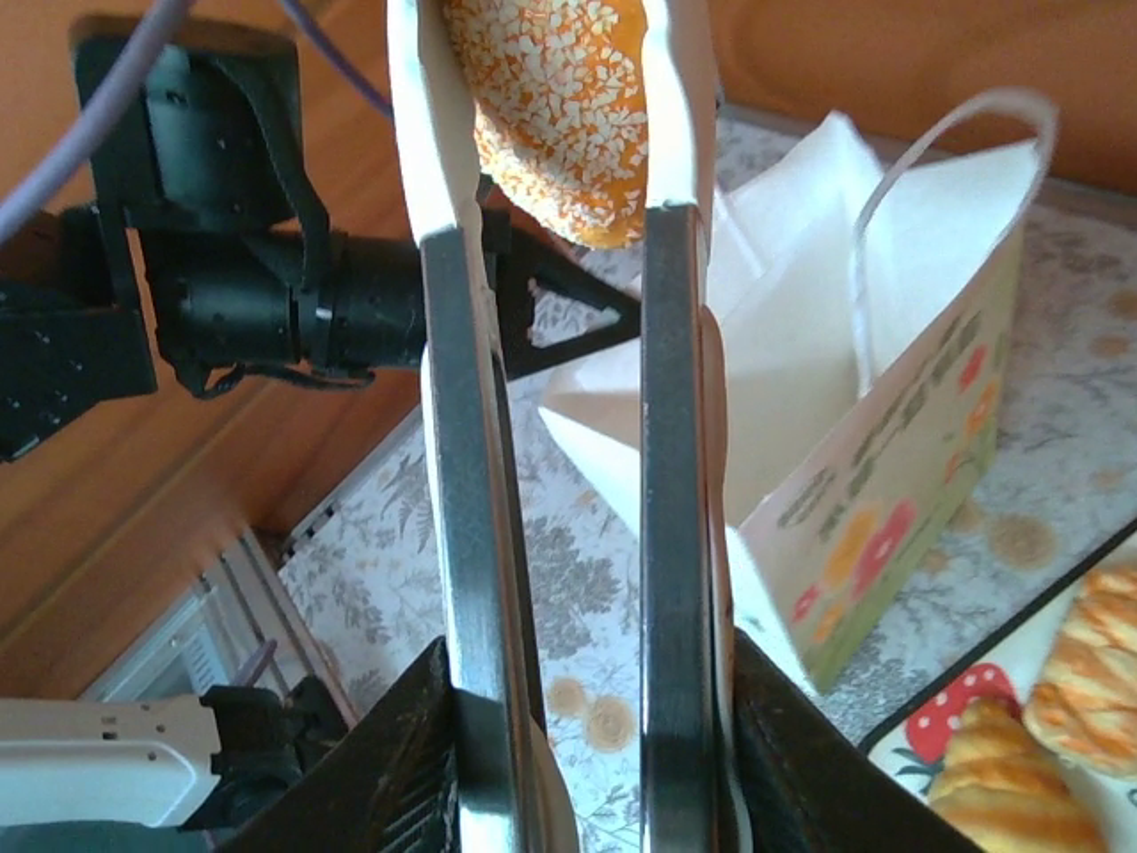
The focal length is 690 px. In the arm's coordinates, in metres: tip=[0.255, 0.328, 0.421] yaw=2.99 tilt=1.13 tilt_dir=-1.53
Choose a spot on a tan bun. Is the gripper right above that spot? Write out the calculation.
Tan bun: at (551, 66)
Where the gripper would land: (585, 664)
Gap right in the picture ≈ 0.012 m, ignoring height (the point only appears left of the landing spot because of the viewpoint)
Gap up in the picture ≈ 0.084 m
Picture right, in the arm's axes = (cos(yaw), sin(yaw)) = (cos(2.99), sin(2.99)) = (-0.989, 0.151)
Picture up, in the arm's axes = (-sin(yaw), cos(yaw)) = (-0.151, -0.989)
Move = gap right * picture right + gap up * picture up = 0.012 * (-0.989, 0.151) + 0.084 * (-0.151, -0.989) = (-0.025, -0.081) m
New position = tip + move = (0.255, 0.328) + (-0.025, -0.081) = (0.230, 0.247) m
Distance to move = sqrt((-0.025)^2 + (-0.081)^2) = 0.085 m
Lined up (within 0.02 m)? 0.085 >= 0.02, so no
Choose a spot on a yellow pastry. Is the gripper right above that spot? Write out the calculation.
Yellow pastry: at (1079, 711)
Where the gripper would land: (585, 664)
Gap right in the picture ≈ 0.127 m
Gap up in the picture ≈ 0.060 m, ignoring height (the point only appears below the landing spot because of the viewpoint)
Picture right, in the arm's axes = (cos(yaw), sin(yaw)) = (cos(2.99), sin(2.99)) = (-0.989, 0.151)
Picture up, in the arm's axes = (-sin(yaw), cos(yaw)) = (-0.151, -0.989)
Move = gap right * picture right + gap up * picture up = 0.127 * (-0.989, 0.151) + 0.060 * (-0.151, -0.989) = (-0.135, -0.040) m
New position = tip + move = (0.255, 0.328) + (-0.135, -0.040) = (0.120, 0.288) m
Distance to move = sqrt((-0.135)^2 + (-0.040)^2) = 0.141 m
Lined up (within 0.02 m)? 0.141 >= 0.02, so no
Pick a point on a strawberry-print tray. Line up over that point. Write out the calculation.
Strawberry-print tray: at (906, 745)
Where the gripper would land: (585, 664)
Gap right in the picture ≈ 0.041 m
Gap up in the picture ≈ 0.057 m, ignoring height (the point only appears below the landing spot because of the viewpoint)
Picture right, in the arm's axes = (cos(yaw), sin(yaw)) = (cos(2.99), sin(2.99)) = (-0.989, 0.151)
Picture up, in the arm's axes = (-sin(yaw), cos(yaw)) = (-0.151, -0.989)
Move = gap right * picture right + gap up * picture up = 0.041 * (-0.989, 0.151) + 0.057 * (-0.151, -0.989) = (-0.049, -0.050) m
New position = tip + move = (0.255, 0.328) + (-0.049, -0.050) = (0.206, 0.278) m
Distance to move = sqrt((-0.049)^2 + (-0.050)^2) = 0.070 m
Lined up before the move (within 0.02 m)? 0.070 >= 0.02, so no
